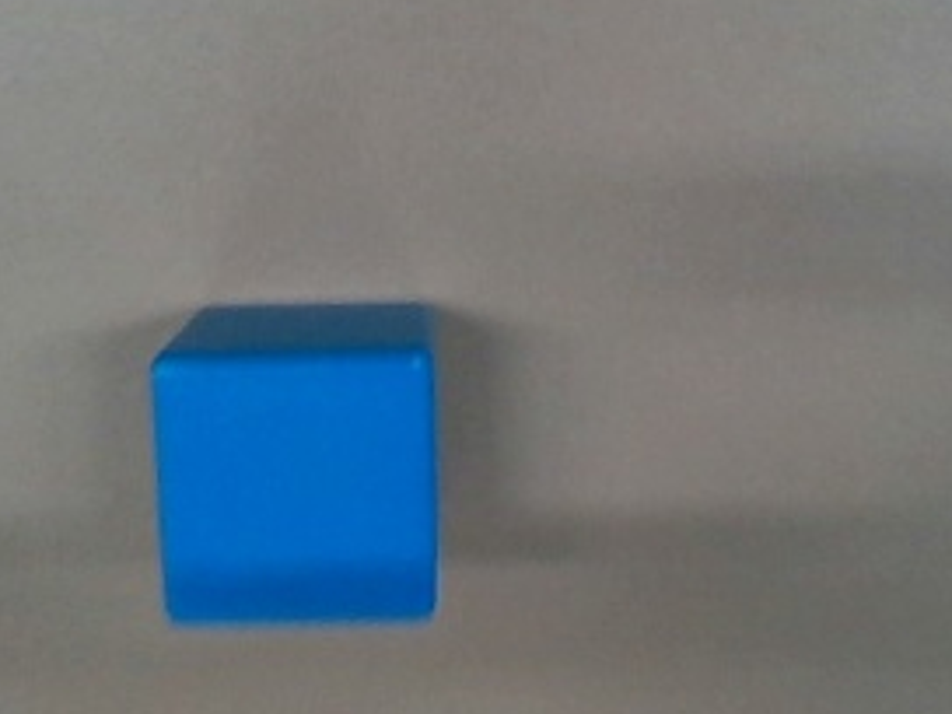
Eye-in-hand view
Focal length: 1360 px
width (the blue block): 1.9 in
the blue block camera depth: 9.3 in
